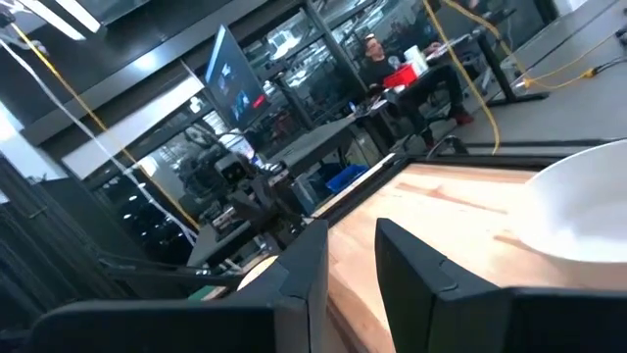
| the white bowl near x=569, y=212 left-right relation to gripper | right |
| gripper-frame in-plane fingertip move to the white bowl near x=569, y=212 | 264 millimeters right; 102 millimeters down |
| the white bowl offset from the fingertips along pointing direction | 213 millimeters |
